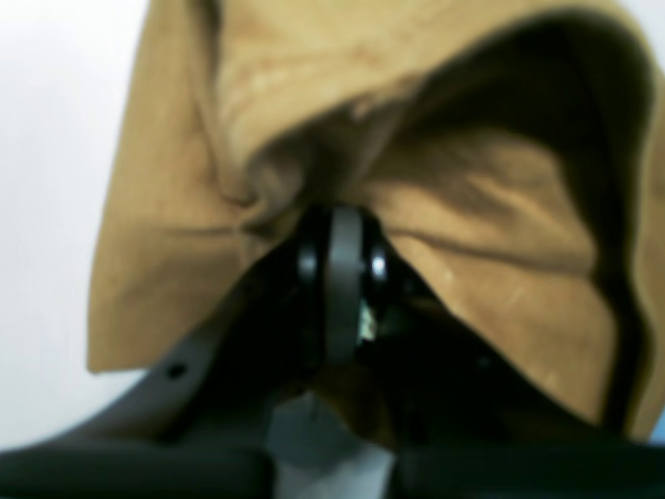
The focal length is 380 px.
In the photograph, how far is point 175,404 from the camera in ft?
0.185

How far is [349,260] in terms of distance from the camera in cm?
9.5

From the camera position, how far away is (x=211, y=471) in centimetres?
4.0

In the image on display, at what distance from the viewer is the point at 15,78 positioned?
0.104m

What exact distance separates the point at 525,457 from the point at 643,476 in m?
0.012

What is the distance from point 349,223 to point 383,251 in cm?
1.2

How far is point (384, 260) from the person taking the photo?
9.5 cm

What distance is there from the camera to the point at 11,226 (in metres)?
0.112

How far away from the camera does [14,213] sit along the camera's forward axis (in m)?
0.112

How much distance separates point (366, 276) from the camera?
0.096 metres

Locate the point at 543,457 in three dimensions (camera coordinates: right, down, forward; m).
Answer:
(0.024, 0.023, 0.042)

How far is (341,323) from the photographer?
97 millimetres

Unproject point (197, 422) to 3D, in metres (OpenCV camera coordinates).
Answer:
(-0.021, 0.027, 0.058)

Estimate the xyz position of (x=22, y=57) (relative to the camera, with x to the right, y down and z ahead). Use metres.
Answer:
(-0.085, -0.053, 0.103)

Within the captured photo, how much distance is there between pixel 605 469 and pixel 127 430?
2.33 inches
